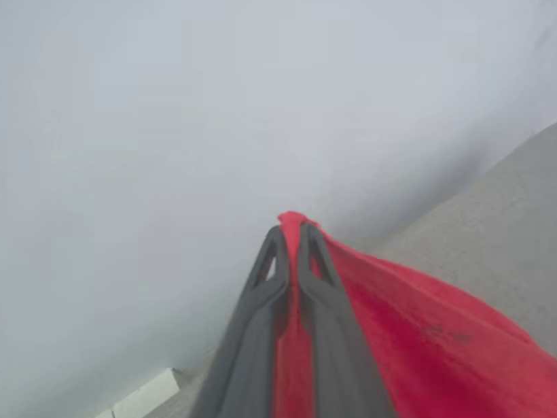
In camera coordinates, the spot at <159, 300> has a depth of 14.9 in.
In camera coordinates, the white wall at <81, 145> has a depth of 9.6 in.
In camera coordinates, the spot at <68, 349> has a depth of 14.2 in.
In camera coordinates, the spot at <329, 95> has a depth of 12.2 in.
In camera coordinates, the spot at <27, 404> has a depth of 15.0 in.
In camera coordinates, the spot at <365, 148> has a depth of 15.0 in.
